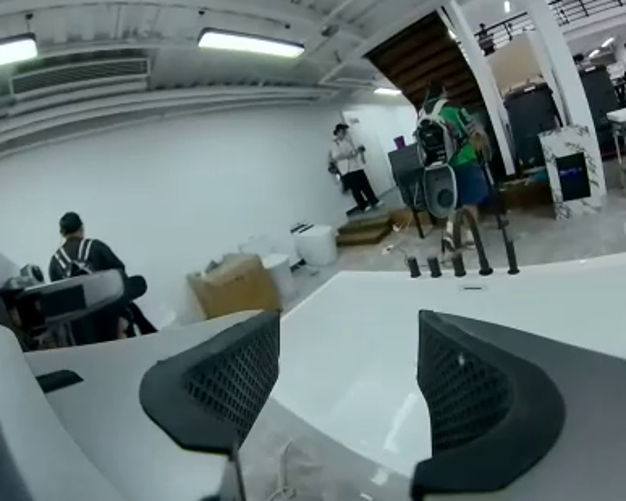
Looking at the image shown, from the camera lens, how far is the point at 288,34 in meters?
2.202

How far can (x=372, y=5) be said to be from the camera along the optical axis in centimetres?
194.2

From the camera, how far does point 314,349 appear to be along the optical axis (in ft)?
2.874

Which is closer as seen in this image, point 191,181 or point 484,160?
point 484,160

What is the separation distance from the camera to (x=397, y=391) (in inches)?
22.76

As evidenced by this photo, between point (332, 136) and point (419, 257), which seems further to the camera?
point (332, 136)

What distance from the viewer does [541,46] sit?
1816 mm

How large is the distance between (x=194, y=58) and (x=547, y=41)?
383.0 centimetres

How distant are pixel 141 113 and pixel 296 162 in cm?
234.3

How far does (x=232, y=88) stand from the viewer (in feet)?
8.443

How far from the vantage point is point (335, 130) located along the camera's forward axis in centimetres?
418.7

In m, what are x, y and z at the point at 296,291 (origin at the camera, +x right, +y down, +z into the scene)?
(-0.195, 0.498, 2.992)

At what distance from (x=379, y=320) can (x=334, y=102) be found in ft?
15.924

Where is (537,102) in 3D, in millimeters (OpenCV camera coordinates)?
(2474, -1506, 1696)

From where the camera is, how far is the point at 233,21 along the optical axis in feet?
5.630

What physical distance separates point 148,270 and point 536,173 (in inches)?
176.61

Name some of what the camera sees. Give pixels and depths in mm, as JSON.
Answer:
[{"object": "fittings", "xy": [458, 257], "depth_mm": 842}]

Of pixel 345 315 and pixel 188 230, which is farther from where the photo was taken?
pixel 188 230
